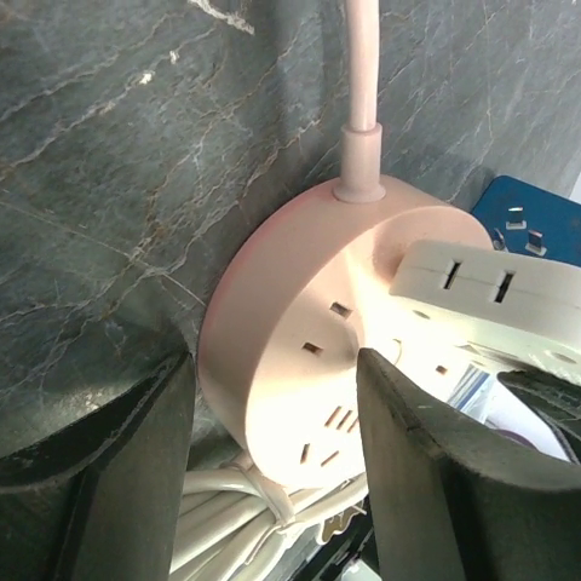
- left or right the white adapter seen at 525,311: Right
- depth to the white adapter seen at 525,311: 112 millimeters
